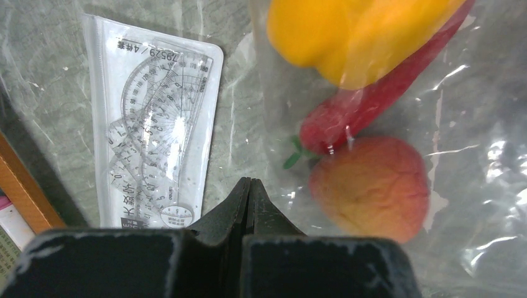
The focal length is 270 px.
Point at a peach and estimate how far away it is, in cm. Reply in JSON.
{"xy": [368, 185], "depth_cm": 15.4}
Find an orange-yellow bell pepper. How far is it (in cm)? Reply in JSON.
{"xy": [348, 37], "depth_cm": 11.0}
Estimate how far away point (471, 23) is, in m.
0.14
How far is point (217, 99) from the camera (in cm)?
17.1
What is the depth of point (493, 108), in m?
0.16
